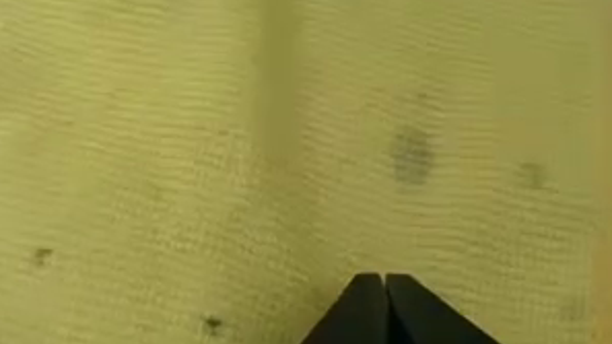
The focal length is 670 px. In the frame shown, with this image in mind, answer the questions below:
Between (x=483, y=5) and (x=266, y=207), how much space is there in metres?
0.06

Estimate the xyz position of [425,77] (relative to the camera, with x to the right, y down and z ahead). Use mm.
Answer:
(24, -19, 133)

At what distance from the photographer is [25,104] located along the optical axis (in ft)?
0.43

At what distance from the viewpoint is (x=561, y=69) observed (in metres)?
0.14

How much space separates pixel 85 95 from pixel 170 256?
0.123 ft

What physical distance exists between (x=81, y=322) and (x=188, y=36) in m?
0.06

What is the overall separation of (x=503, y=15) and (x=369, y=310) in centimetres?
8.0

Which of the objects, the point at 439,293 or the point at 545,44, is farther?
the point at 545,44

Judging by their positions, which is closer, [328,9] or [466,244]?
[466,244]

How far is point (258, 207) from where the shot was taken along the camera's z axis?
12.0cm

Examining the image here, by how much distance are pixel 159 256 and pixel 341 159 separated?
3.7cm

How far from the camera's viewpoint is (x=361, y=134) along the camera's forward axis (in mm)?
127

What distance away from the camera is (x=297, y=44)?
0.14 meters

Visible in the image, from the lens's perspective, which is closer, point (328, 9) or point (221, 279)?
point (221, 279)

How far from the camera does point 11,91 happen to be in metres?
0.13

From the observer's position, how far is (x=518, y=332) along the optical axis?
111mm

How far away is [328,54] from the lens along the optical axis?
0.14m

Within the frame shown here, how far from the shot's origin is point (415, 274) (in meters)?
0.12

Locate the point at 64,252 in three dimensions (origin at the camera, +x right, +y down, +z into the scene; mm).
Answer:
(-42, 14, 118)

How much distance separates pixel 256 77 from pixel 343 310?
58 millimetres

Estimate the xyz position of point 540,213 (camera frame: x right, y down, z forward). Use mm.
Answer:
(43, 8, 120)
